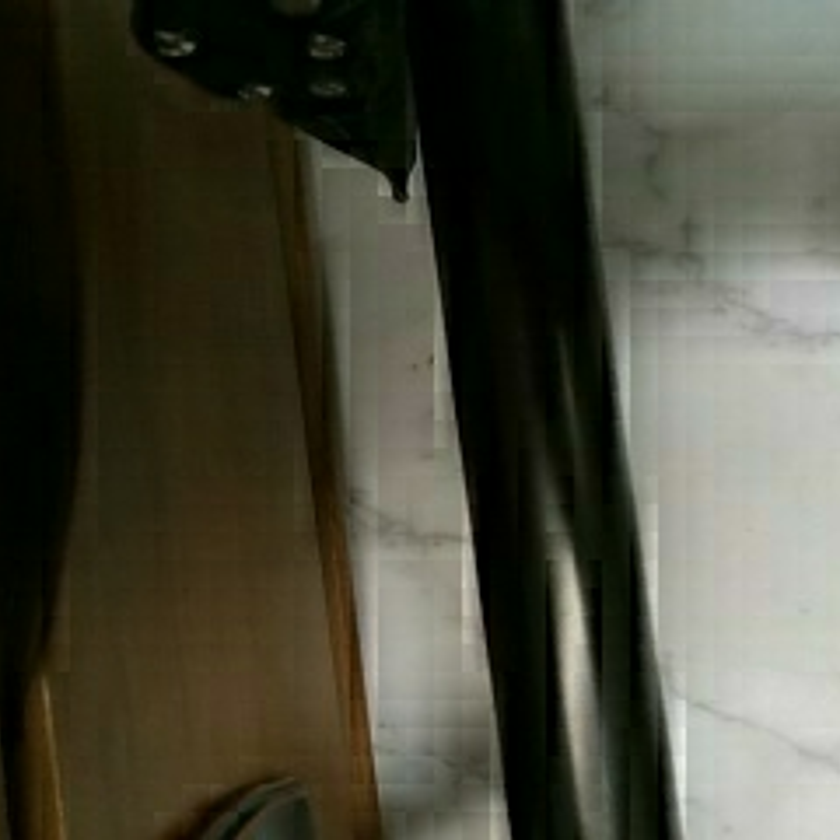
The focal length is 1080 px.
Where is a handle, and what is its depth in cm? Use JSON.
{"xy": [530, 456], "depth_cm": 13.2}
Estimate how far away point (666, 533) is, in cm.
21.1
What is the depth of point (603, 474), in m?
0.133
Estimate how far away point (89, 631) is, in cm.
11.8
